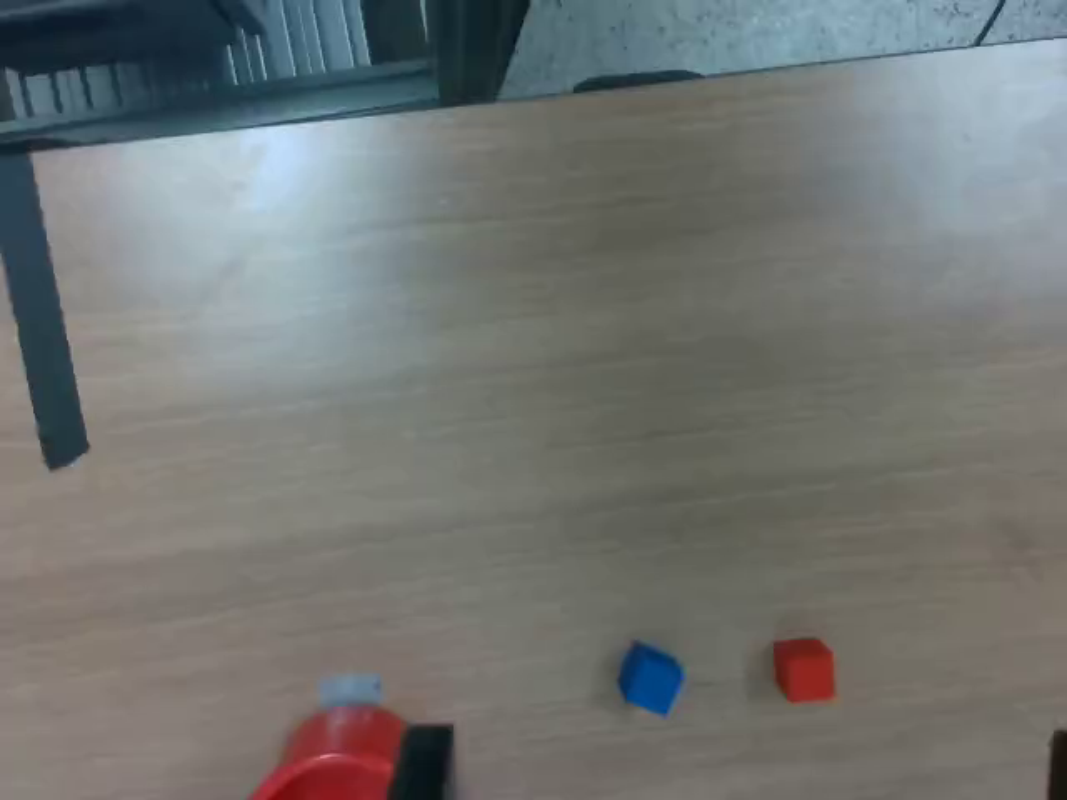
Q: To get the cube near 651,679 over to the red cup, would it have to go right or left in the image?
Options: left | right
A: left
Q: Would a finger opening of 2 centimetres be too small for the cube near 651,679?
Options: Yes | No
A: Yes
